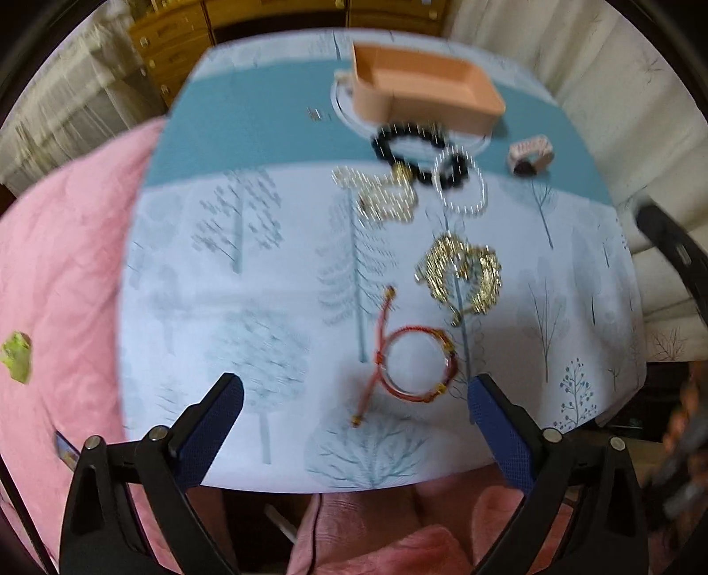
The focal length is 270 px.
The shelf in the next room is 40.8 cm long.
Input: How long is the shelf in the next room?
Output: 40.8 cm
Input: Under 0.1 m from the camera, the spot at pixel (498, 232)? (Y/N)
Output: N
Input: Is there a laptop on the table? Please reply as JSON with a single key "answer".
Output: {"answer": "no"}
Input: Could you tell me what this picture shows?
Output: A gripper reaches over a table with a tree-patterned cover, where several bracelets and beaded pieces of jewellery lie near a peach-coloured tray.
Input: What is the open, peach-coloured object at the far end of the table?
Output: It is an empty rectangular tray or box.
